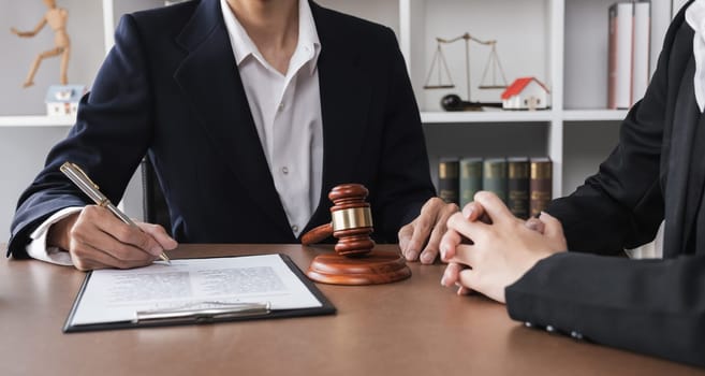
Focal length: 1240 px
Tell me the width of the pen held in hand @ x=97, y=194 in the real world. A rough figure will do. Best guess: 1 centimetre.
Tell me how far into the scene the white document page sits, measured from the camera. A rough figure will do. It's roughly 110 centimetres from the lens.
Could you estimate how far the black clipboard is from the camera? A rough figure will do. I'd estimate 100 centimetres.
